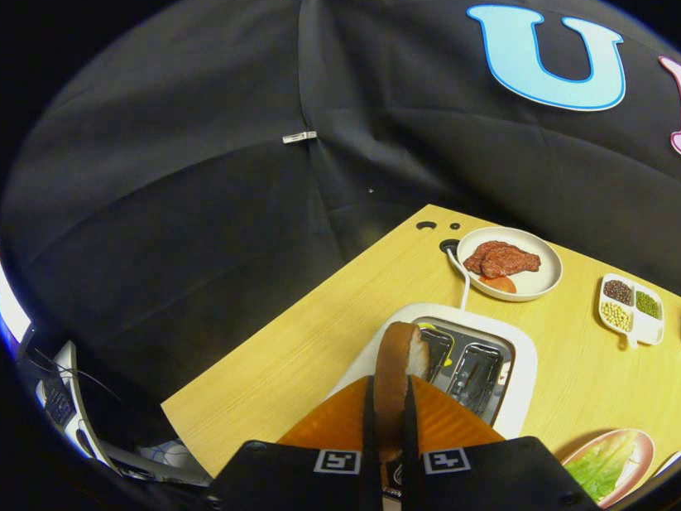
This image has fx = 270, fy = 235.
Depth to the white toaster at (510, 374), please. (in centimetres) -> It's roughly 13.8 cm from the lens.
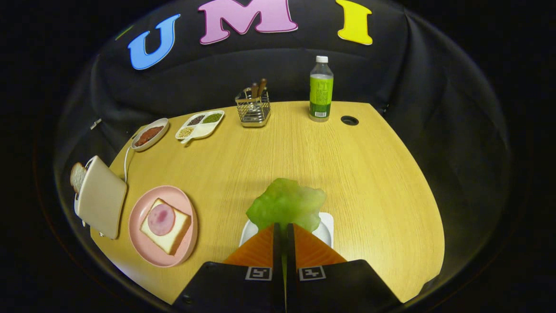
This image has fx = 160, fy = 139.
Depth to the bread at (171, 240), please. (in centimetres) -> It's roughly 19.0 cm from the lens.
